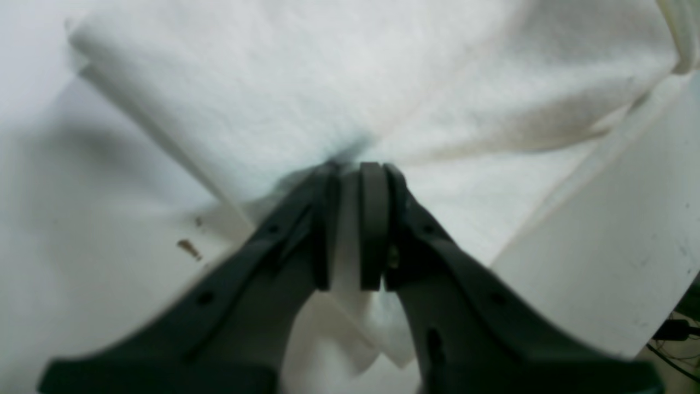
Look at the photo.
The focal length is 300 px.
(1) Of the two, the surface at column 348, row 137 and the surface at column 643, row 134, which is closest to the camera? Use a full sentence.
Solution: In this photo, of the surface at column 348, row 137 and the surface at column 643, row 134, the one closer to the camera is the surface at column 348, row 137.
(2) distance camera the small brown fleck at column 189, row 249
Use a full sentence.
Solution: The camera sees the small brown fleck at column 189, row 249 at a depth of 11.7 cm.
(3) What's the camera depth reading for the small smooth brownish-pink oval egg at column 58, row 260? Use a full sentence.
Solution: This image doesn't seem to have a small smooth brownish-pink oval egg in it.
